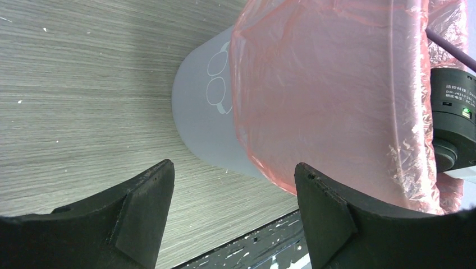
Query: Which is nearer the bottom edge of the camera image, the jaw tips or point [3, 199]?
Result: point [3, 199]
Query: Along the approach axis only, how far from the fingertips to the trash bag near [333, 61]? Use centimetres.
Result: 4.6 cm
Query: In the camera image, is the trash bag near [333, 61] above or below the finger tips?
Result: above
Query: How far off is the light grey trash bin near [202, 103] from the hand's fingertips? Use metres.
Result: 0.135 m
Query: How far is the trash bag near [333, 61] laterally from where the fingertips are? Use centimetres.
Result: 6.0 cm right
